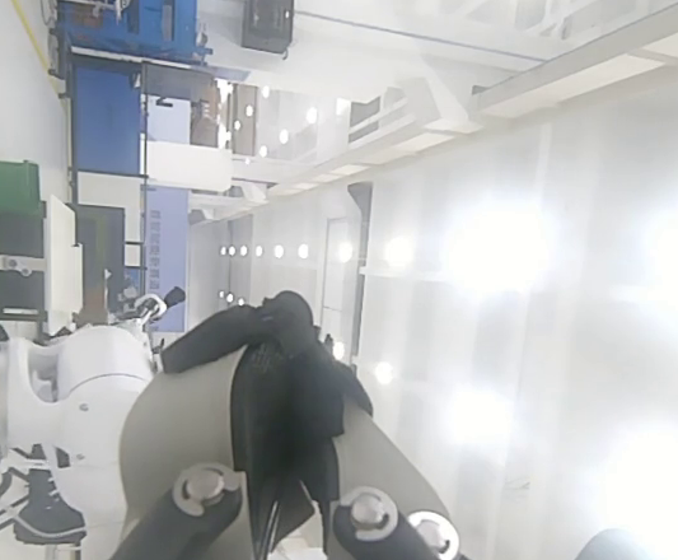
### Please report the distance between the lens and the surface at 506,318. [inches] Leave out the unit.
313.4

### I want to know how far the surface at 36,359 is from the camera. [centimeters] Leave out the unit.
40.3

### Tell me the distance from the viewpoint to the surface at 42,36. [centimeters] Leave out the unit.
601.8

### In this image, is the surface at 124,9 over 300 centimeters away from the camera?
yes

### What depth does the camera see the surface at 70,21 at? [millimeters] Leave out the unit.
6538

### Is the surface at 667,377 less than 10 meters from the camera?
yes

